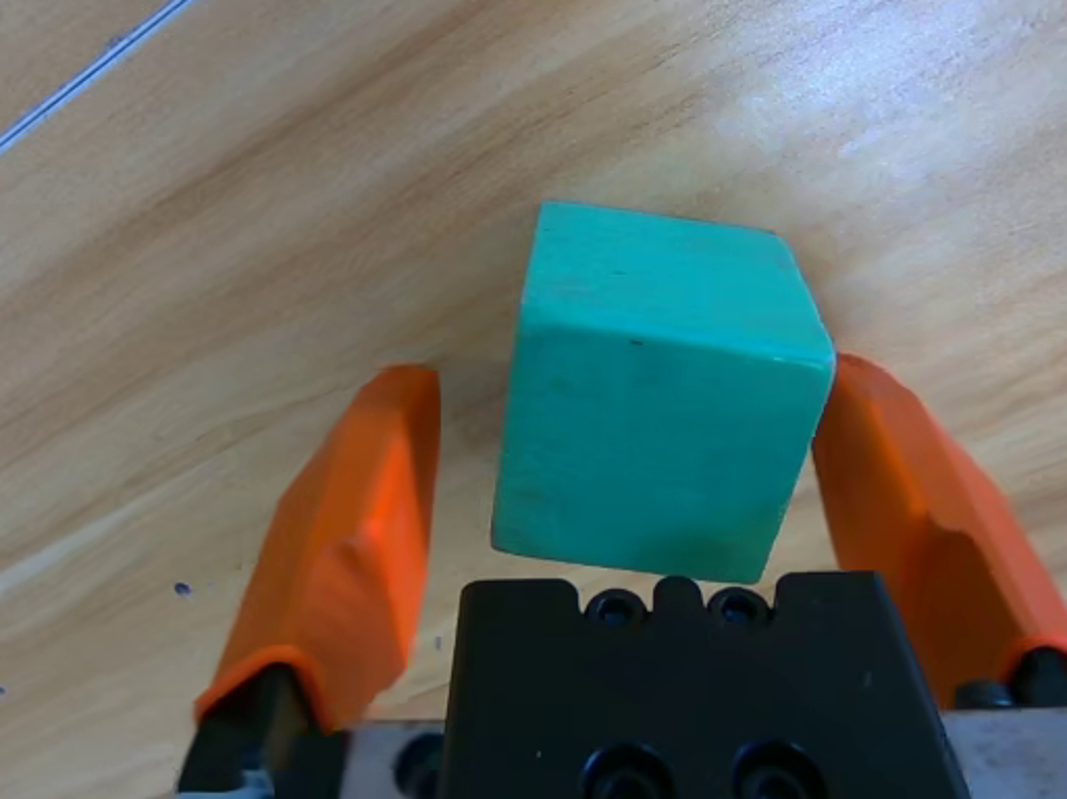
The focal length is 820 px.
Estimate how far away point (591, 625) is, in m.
0.070
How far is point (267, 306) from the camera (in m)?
0.146
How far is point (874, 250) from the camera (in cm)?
13.6
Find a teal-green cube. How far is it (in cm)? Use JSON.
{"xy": [672, 367], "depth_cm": 10.2}
